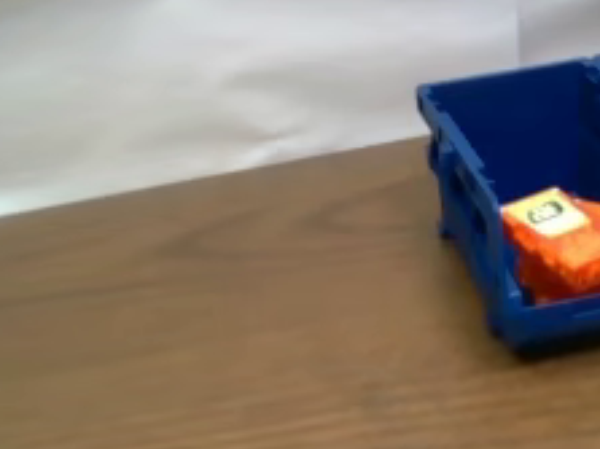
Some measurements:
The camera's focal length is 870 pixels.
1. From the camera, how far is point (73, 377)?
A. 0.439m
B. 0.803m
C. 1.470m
A.
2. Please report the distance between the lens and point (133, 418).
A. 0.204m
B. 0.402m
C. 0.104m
B.
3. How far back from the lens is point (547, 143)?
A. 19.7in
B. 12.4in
A.
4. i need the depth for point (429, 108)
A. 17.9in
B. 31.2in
A.
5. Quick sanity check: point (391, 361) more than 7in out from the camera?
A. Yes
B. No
A.
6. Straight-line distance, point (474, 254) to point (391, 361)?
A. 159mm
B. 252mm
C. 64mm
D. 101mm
C.
